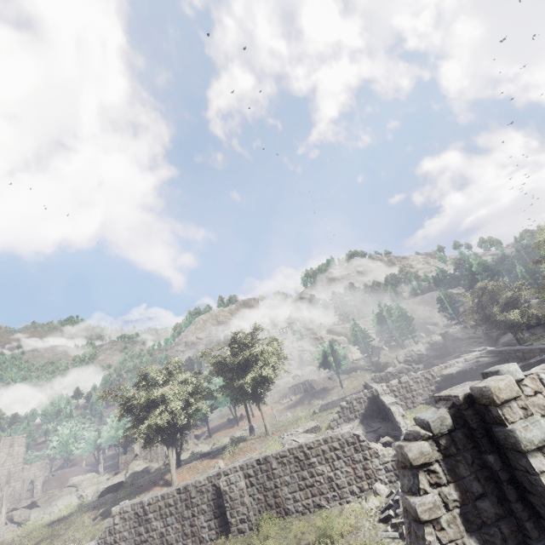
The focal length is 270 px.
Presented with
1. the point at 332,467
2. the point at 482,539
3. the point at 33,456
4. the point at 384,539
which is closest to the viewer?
the point at 482,539

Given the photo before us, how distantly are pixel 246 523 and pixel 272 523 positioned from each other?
1491 millimetres

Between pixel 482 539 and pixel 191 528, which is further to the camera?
pixel 191 528

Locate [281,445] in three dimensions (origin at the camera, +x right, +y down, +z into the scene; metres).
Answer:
(0.77, 14.85, 23.34)

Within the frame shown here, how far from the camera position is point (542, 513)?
5.93 metres

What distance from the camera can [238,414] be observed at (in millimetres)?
66125

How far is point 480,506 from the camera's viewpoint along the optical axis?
6.45m

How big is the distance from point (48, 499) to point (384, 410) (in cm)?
4791

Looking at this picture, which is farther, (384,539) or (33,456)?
(33,456)

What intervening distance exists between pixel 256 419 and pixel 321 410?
93.4ft

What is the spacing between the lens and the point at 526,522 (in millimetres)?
6102

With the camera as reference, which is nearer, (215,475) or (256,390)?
(215,475)

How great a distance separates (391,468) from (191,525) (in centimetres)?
1127

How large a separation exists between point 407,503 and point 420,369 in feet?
149

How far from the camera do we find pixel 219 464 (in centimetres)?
2206

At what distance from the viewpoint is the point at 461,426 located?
7.16 meters

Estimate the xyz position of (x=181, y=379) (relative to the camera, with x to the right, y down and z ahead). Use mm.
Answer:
(-8736, 10295, 26250)

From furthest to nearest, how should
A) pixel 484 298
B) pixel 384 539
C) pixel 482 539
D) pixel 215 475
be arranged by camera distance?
pixel 484 298, pixel 215 475, pixel 384 539, pixel 482 539

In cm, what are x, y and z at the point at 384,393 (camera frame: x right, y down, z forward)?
(869, 941, 2114)

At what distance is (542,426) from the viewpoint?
6.11m

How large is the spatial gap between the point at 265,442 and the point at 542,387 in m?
23.7

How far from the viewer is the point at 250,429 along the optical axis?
1289 inches

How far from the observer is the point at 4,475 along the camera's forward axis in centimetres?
4194
